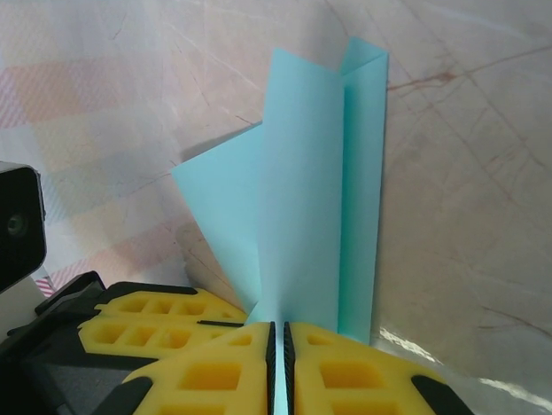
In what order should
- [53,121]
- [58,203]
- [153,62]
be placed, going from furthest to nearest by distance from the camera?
[58,203]
[53,121]
[153,62]

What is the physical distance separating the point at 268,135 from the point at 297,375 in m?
0.053

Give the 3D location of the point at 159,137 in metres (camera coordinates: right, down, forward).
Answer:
(-0.044, -0.027, 0.131)

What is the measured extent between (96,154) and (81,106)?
26mm

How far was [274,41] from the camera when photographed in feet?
0.254

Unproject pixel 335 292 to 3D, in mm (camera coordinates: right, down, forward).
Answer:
(15, 22, 89)

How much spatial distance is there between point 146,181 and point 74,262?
263 mm

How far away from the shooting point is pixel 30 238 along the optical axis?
5.34 inches

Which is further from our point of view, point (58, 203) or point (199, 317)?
point (58, 203)

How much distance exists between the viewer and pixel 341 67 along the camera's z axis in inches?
2.71

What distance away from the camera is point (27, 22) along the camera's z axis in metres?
0.183

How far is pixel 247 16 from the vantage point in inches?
3.15

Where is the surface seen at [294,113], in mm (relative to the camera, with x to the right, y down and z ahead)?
(4, -21, 77)

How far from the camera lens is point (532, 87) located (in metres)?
0.050

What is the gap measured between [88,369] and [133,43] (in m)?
0.107

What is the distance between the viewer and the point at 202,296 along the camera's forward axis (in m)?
0.147

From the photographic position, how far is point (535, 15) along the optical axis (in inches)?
1.83

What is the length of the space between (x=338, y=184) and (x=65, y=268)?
0.444m

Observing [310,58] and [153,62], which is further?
[153,62]

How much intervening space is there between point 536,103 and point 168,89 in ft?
0.327

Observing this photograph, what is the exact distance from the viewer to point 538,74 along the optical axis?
0.049 metres

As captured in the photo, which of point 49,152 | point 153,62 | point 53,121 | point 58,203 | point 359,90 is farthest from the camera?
point 58,203
